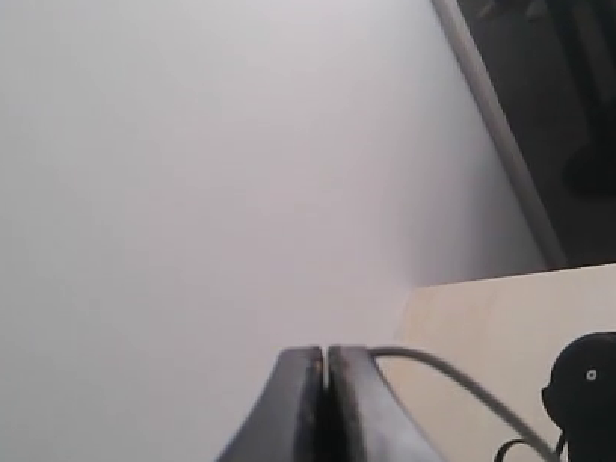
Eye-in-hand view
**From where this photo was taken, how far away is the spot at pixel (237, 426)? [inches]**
About 30.8in

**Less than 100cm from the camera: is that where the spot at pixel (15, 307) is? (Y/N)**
Y

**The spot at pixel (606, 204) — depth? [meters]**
About 2.312m

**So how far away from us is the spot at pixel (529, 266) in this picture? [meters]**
About 1.573m

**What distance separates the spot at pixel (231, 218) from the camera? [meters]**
About 0.826m

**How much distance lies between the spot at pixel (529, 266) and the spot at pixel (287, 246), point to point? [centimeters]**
About 83.6cm

